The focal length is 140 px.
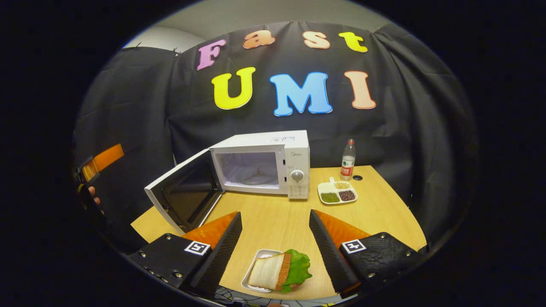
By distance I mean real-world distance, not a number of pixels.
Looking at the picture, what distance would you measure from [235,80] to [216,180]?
27.47 inches

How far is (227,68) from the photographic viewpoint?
709mm

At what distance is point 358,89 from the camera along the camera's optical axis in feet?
2.068

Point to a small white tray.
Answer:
(244,282)

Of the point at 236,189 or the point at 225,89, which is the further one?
the point at 225,89

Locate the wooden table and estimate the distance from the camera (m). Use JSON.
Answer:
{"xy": [384, 213], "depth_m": 0.332}

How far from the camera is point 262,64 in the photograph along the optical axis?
0.680 m

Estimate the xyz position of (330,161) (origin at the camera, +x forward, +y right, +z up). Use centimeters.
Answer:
(79.5, 34.7, -3.5)

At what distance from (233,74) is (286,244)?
1028 mm

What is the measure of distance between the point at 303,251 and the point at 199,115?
40.93 inches

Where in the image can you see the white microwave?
[273,164]

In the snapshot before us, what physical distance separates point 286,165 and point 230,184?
0.302 metres

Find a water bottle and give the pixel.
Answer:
[348, 160]

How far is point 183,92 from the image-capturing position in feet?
2.637

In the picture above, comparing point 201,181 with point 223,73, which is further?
point 223,73

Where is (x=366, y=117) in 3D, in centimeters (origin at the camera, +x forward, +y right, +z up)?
(67.0, 56.7, 27.4)

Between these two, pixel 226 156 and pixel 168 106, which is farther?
pixel 168 106

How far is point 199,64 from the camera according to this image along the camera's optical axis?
28.01 inches

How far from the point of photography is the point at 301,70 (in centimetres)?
66.2

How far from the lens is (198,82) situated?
2.501ft

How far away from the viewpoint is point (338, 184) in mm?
568
